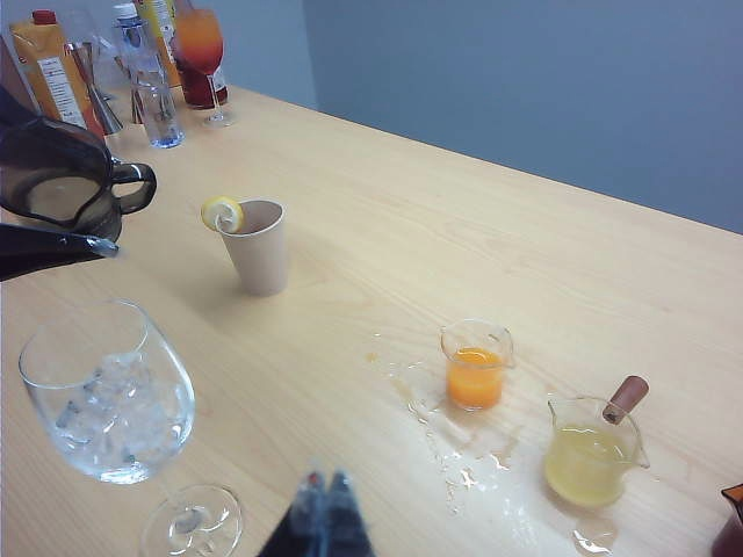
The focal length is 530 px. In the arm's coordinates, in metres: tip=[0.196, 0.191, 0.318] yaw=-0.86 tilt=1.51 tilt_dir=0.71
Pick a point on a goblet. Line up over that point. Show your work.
Goblet: pixel (110, 396)
Going straight down, the gripper lands: below the image
Offset right in the image ≈ -0.148 m
Offset up in the image ≈ 0.143 m
Image right, in the arm's axes = (cos(yaw), sin(yaw)) = (cos(-0.86), sin(-0.86)) = (0.652, -0.758)
Image up, in the arm's axes = (-sin(yaw), cos(yaw)) = (0.758, 0.652)
Move = offset right * image right + offset up * image up = -0.148 * (0.652, -0.758) + 0.143 * (0.758, 0.652) = (0.012, 0.205) m
Target = tip + move = (0.196, 0.191) + (0.012, 0.205) = (0.208, 0.396) m
Length of the move = sqrt(0.012^2 + 0.205^2) = 0.205 m
Lined up before moving (within 0.02 m)? 0.205 >= 0.02, so no
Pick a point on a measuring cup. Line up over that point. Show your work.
Measuring cup: pixel (58, 174)
Going straight down, the gripper lands: below the image
Offset right in the image ≈ -0.169 m
Offset up in the image ≈ 0.206 m
Image right, in the arm's axes = (cos(yaw), sin(yaw)) = (cos(-0.86), sin(-0.86)) = (0.652, -0.758)
Image up, in the arm's axes = (-sin(yaw), cos(yaw)) = (0.758, 0.652)
Move = offset right * image right + offset up * image up = -0.169 * (0.652, -0.758) + 0.206 * (0.758, 0.652) = (0.046, 0.262) m
Target = tip + move = (0.196, 0.191) + (0.046, 0.262) = (0.242, 0.453) m
Length of the move = sqrt(0.046^2 + 0.262^2) = 0.266 m
Lined up before moving (within 0.02 m)? 0.266 >= 0.02, so no
